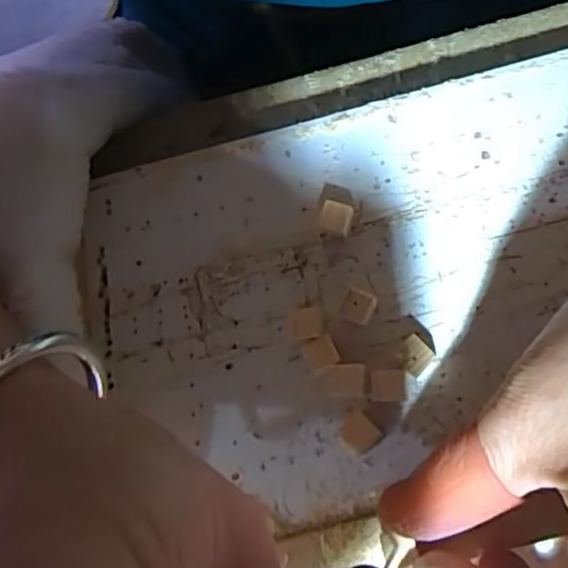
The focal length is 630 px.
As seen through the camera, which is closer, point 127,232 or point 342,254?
point 342,254

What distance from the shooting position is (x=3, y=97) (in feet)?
0.839

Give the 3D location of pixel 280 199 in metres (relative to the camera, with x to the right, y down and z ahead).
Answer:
(0.000, -0.032, 0.236)

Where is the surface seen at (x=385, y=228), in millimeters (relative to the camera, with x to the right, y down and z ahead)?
(37, -20, 223)

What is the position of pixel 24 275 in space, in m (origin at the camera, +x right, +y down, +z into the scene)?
(-0.078, -0.005, 0.214)

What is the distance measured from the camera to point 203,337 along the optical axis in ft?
0.775

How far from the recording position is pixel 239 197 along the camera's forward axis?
0.241 m

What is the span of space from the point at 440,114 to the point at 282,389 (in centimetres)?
11.4

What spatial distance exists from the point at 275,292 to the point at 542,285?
0.309 ft

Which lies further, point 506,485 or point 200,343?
point 200,343

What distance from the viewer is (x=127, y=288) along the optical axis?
248 mm

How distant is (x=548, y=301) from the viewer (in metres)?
0.203

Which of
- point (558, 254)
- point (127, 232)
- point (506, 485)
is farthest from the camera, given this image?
point (127, 232)

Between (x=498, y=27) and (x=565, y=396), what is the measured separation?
0.549 ft

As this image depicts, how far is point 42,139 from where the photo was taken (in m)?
0.233

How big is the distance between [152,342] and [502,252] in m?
0.128

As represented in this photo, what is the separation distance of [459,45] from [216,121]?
0.108m

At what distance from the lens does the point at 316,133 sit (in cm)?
23.6

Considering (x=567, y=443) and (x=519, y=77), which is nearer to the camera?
(x=567, y=443)

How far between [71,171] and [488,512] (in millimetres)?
175

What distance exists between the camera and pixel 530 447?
0.151 meters

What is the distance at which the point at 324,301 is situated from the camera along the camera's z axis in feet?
0.738

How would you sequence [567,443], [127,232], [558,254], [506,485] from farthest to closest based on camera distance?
[127,232] → [558,254] → [506,485] → [567,443]
